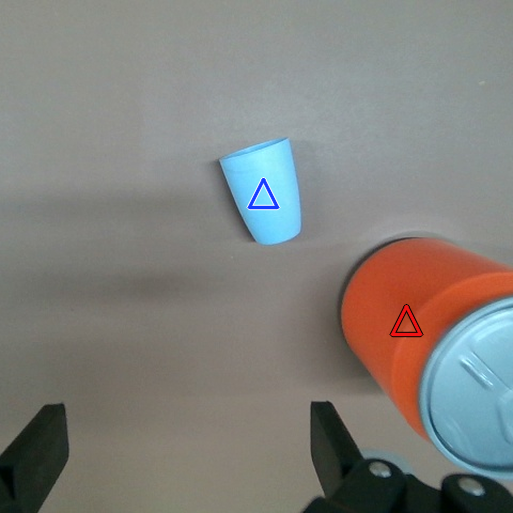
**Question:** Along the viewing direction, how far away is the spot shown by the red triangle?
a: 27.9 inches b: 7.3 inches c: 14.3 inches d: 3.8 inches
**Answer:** c

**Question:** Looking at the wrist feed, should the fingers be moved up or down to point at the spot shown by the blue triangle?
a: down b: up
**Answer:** b

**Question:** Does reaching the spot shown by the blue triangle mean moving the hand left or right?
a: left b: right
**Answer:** b

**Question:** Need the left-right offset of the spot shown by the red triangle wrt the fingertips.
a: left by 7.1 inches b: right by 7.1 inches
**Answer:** b

